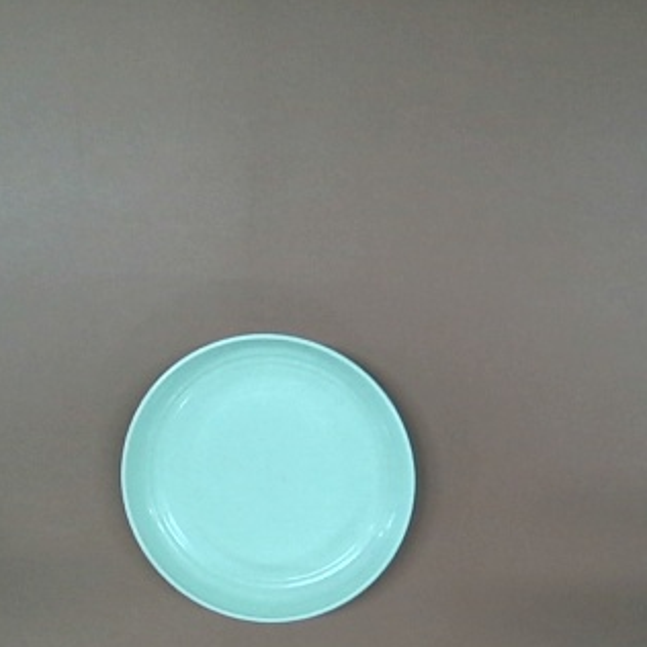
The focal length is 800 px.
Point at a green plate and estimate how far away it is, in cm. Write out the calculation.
Position in the image: (265, 453)
Opposite edges: (121, 479), (414, 479)
Span in pixels = 414 − 121 = 293 px
Physical span ≈ 19.8 cm
Depth = focal length × physical span / span in pixels = 800 × 19.8 / 293 = 54.1 cm
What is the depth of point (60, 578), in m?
0.578
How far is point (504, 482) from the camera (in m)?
0.551
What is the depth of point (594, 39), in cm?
50.1
